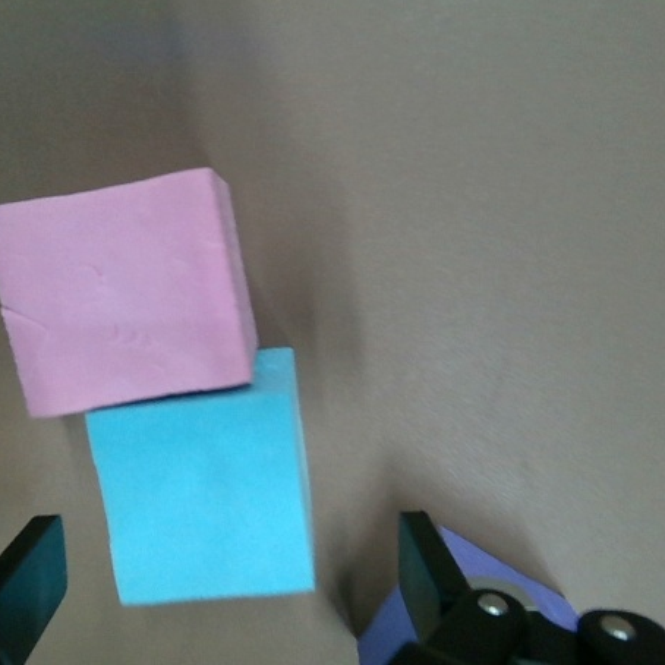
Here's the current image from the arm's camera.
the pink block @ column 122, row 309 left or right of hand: left
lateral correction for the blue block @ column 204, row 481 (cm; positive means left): 0.8
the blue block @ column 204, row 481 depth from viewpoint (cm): 15.9
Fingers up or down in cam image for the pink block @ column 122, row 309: up
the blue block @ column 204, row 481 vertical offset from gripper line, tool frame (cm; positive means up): 1.4
